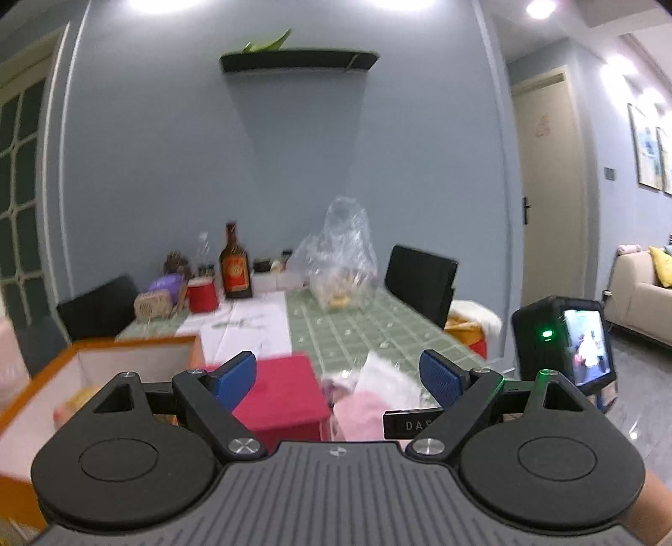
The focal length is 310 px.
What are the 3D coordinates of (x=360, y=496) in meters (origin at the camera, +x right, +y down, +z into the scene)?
(0.004, 0.039, 0.047)

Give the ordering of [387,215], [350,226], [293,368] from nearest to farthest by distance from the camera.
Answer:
[293,368]
[350,226]
[387,215]

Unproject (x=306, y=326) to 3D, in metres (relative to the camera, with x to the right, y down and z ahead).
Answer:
(-0.071, 0.100, 0.705)

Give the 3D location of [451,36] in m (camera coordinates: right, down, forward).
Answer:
(0.551, -1.187, 1.100)

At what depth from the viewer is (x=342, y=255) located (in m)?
0.842

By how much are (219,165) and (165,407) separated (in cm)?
110.8

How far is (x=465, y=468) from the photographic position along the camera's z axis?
0.051 meters

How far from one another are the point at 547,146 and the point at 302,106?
2.214 meters

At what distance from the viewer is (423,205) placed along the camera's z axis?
1241 mm

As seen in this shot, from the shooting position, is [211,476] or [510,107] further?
[510,107]

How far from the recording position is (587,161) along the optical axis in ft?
5.490

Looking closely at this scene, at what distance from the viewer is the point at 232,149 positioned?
1026 mm

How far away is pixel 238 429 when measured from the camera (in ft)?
0.223

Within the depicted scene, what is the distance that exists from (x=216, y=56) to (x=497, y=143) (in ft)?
4.289

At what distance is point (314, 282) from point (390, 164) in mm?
655

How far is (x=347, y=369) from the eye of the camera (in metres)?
0.498

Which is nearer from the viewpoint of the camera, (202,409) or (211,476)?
(211,476)

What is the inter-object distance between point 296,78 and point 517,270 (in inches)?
53.41

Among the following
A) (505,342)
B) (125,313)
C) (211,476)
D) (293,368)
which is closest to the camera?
(211,476)

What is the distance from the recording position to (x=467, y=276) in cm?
136.4

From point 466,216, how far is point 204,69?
1262 millimetres

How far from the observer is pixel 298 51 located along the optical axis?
860 mm

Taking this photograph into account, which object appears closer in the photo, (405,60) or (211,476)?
(211,476)
